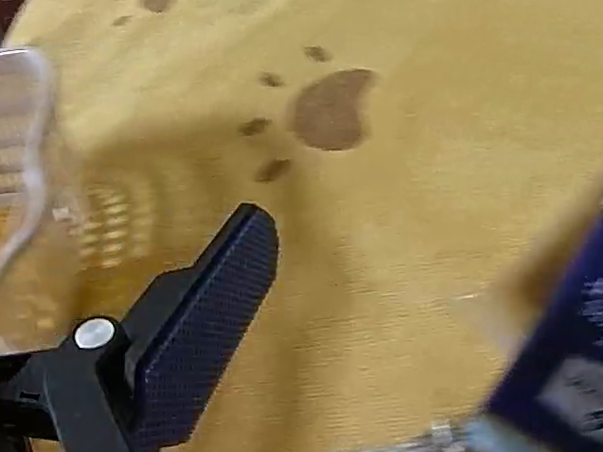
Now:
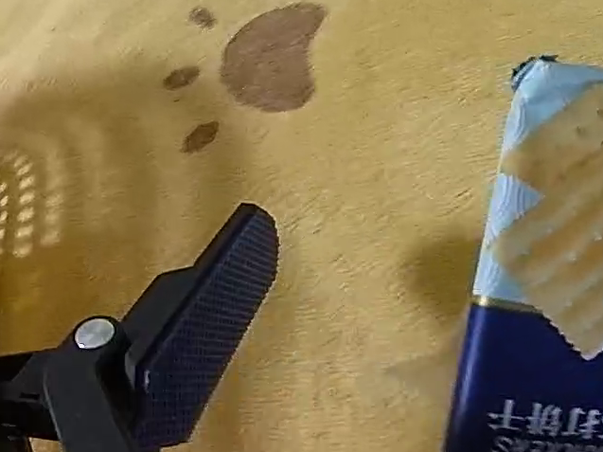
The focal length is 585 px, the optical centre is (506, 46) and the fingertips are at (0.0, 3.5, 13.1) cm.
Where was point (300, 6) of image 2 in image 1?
[354, 71]
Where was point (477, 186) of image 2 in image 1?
[502, 197]
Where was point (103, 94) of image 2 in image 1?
[186, 139]
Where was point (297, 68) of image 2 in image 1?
[353, 117]
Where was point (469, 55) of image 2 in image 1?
[491, 103]
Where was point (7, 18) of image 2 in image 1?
[88, 79]
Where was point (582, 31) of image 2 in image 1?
[579, 84]
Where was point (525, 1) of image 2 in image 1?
[535, 62]
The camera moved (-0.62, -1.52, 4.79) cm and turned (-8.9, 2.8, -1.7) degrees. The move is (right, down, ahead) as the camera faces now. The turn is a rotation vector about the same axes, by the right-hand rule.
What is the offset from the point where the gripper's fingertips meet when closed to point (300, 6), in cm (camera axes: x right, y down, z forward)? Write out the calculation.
Match in image 1: (354, 71)
Lens distortion: too large to triangulate
Depth by eye ≈ 18.6 cm
Right of the camera ≈ -6.9 cm
Down from the camera ≈ -1.3 cm
From the fingertips = (right, down, depth) - fingertips = (-6.9, -1.3, 18.6) - (0.0, 3.5, 13.1) = (-6.9, -4.8, 5.5) cm
If I closed now, would that point be between the fingertips? no
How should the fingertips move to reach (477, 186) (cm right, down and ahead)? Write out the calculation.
Match in image 1: (502, 197)
Lens distortion: small
Corrected for the turn = (502, 197) rotated by (8.9, -2.8, 1.7) degrees = (471, 103)
Parallax in y = 103 - 186 = -83 px
Pixels from centre = 103 - 46 = 57 px
Depth = (focal length * move down - pixels from centre * move ahead) / parallax = (585 * (-1.52) - 57 * 4.79) / (-83) = (-889.2 - 273.03) / (-83) = -1162.23 / (-83) = 14.0 cm
Right of the camera = (x - centre x) * depth / focal length = (477 - 506) * 14.0 / 585 = -0.7 cm
Down from the camera = (y - centre y) * depth / focal length = (186 - 46) * 14.0 / 585 = 3.4 cm
From the fingertips = (right, down, depth) - fingertips = (-0.7, 3.4, 14.0) - (0.0, 3.5, 13.1) = (-0.7, -0.1, 0.9) cm
If I closed now, would that point be between the fingertips? maybe
